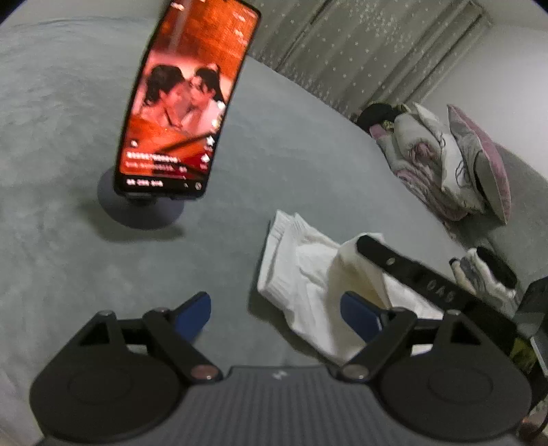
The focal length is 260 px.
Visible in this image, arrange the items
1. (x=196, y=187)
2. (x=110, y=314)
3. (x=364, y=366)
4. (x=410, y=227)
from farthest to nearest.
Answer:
(x=410, y=227) > (x=196, y=187) > (x=110, y=314) > (x=364, y=366)

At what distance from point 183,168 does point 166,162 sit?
0.051 ft

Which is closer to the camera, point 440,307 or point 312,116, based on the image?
point 440,307

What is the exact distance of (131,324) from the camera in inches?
3.27

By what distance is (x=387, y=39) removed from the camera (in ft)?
5.744

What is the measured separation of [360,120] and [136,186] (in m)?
2.087

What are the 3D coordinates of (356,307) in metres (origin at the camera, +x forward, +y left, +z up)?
(0.124, -0.040, -0.037)

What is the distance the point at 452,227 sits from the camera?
108.7 centimetres

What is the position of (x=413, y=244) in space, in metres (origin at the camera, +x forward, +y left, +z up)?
(0.556, -0.324, -0.022)

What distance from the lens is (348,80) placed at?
2086 millimetres

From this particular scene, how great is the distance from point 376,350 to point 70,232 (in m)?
0.199

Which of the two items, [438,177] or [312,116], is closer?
[312,116]

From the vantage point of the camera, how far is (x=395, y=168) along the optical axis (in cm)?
109.8

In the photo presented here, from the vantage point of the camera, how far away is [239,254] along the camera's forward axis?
0.748 feet

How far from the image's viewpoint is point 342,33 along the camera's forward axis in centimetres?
178.0

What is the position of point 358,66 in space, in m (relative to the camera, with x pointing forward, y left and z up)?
(1.985, -0.759, 1.645)

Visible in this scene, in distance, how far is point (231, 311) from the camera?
7.25 inches

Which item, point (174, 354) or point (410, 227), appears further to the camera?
point (410, 227)

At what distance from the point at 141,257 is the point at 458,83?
2.917 metres

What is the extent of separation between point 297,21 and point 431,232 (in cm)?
222.8

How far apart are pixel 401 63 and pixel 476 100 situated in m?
0.839

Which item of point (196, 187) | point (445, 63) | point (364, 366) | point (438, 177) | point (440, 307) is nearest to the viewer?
point (364, 366)

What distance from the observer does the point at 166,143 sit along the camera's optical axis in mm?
154
